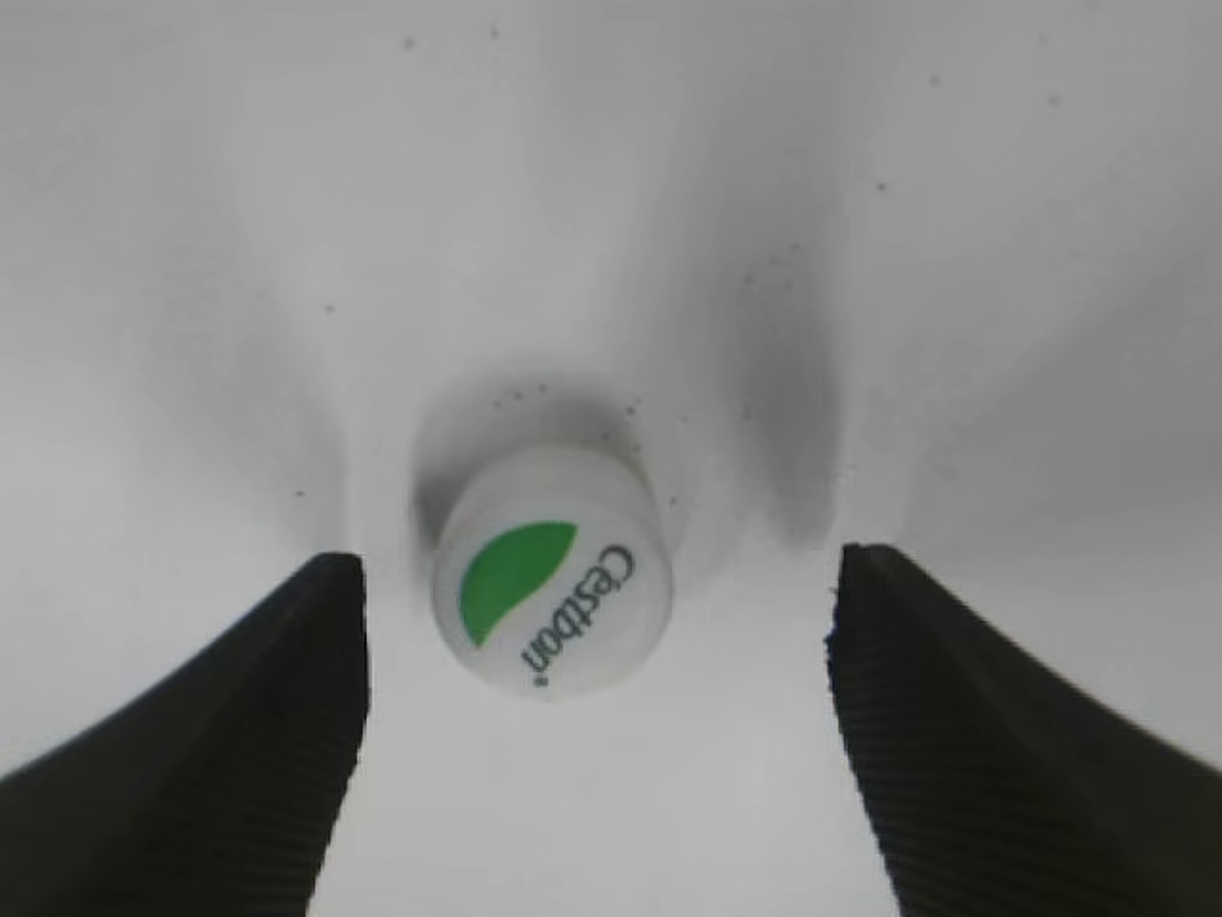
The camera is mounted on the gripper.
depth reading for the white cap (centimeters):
11.4
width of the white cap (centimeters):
3.0
